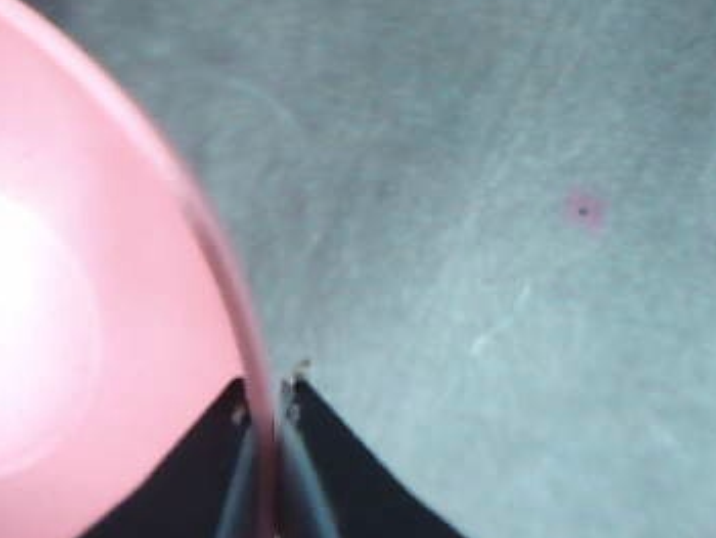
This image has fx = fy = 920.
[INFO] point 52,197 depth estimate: 169 millimeters.
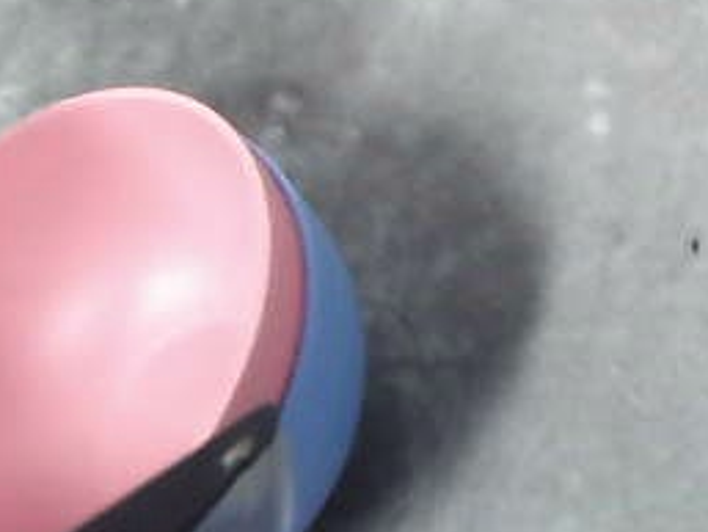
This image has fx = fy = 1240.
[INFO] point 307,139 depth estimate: 440 millimeters.
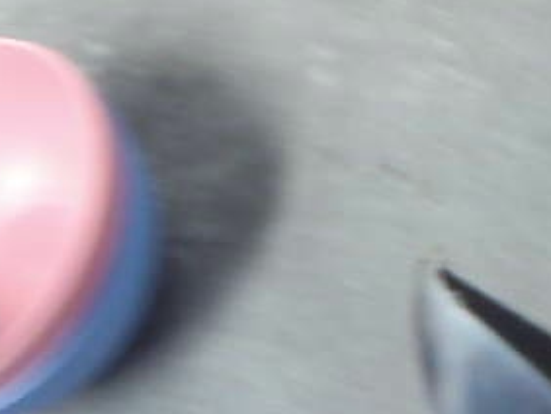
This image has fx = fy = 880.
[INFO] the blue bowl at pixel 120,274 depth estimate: 304 millimeters.
